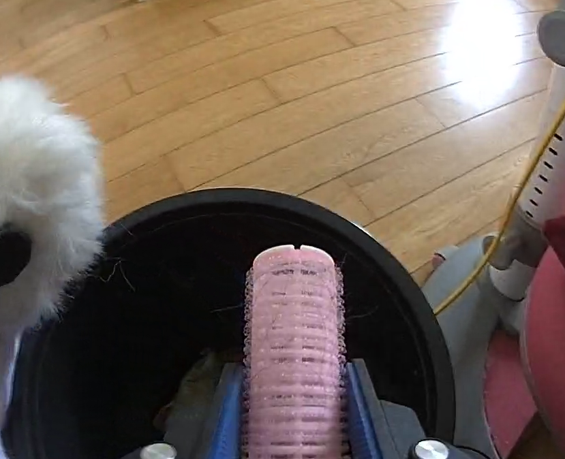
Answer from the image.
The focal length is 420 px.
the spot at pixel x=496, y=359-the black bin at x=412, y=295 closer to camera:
the black bin at x=412, y=295
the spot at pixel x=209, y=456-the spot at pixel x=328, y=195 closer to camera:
the spot at pixel x=209, y=456
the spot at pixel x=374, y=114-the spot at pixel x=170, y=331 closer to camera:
the spot at pixel x=170, y=331
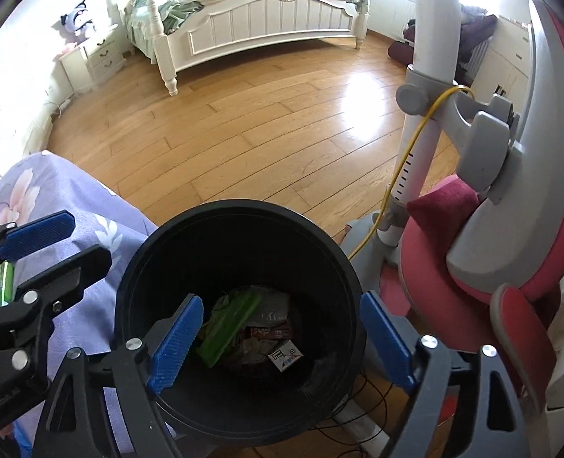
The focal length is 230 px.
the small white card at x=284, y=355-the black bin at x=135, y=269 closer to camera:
the black bin
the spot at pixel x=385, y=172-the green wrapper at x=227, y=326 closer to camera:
the green wrapper at x=227, y=326
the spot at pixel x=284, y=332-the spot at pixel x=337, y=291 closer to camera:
the spot at pixel x=337, y=291
